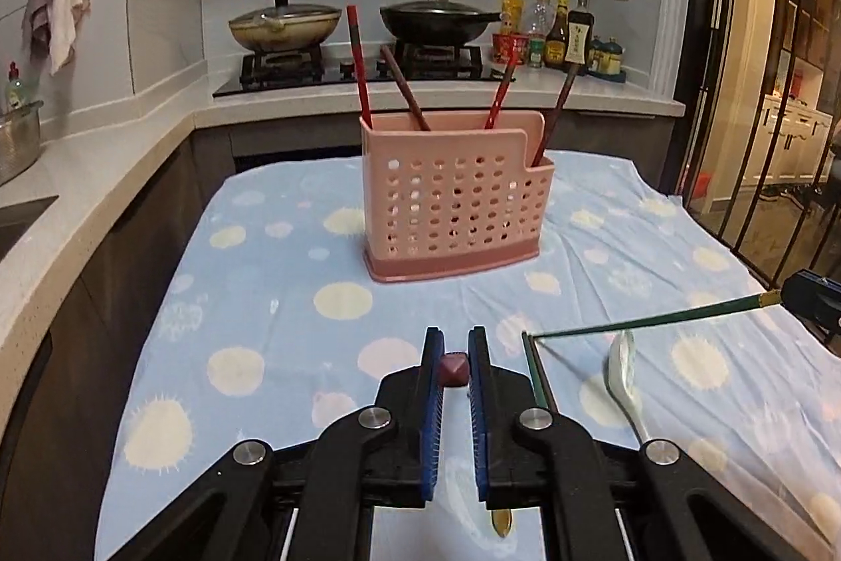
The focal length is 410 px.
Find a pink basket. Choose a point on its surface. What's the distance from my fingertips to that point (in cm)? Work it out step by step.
Where the fingertips would meet: pixel (454, 338), depth ≈ 13.1 cm
Pink basket: pixel (456, 201), depth ≈ 36.0 cm
Forward = object depth - fingertip depth = 36.0 - 13.1 = 22.9 cm
Right of the fingertips ≈ 0.1 cm
Down from the fingertips ≈ -6.2 cm
Distance = sqrt(forward^2 + right^2 + down^2) = sqrt(22.9^2 + 0.1^2 + (-6.2)^2) = 23.7 cm
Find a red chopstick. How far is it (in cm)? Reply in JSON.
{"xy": [511, 66], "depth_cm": 38.9}
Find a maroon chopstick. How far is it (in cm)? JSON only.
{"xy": [412, 105], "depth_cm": 36.1}
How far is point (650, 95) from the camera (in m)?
1.103
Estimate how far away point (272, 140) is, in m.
0.803
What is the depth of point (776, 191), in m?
2.729
